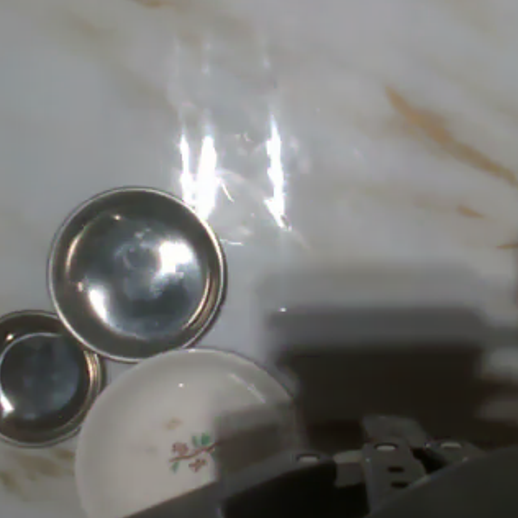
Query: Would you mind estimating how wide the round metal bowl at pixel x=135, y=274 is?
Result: About 3.1 inches across.
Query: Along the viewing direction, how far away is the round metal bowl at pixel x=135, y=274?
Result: Looks like 13.1 inches.
